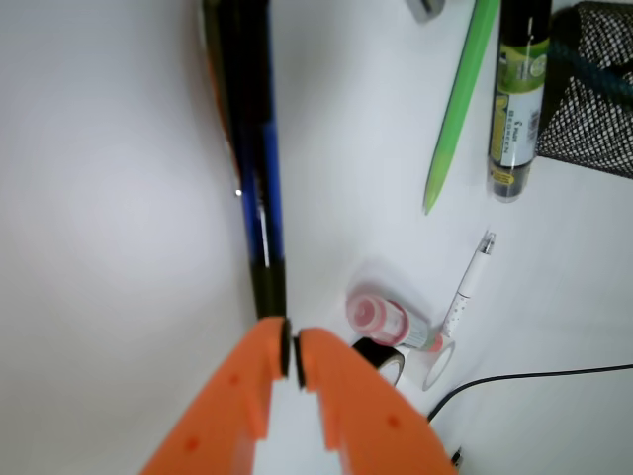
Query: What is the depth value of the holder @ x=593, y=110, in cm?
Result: 17.1 centimeters
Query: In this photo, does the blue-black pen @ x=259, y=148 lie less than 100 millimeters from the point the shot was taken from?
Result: yes
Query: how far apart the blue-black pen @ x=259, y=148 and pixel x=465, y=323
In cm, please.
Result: 32.4 centimeters
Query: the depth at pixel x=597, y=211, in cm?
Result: 47.1 centimeters
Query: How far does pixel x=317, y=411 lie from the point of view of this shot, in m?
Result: 0.182 meters
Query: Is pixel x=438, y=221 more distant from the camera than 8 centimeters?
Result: yes
